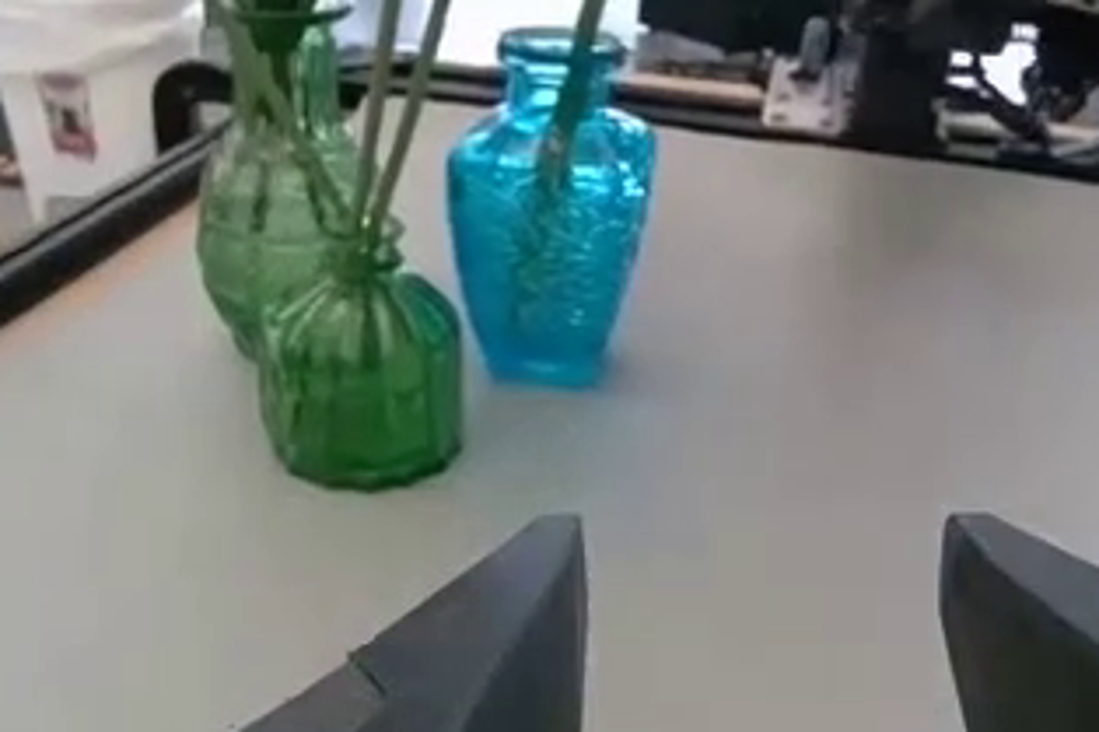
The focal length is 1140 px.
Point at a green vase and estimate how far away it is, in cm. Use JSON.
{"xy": [362, 341], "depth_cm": 36.2}
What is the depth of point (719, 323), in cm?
51.6
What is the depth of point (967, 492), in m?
0.410
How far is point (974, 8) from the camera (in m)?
0.460
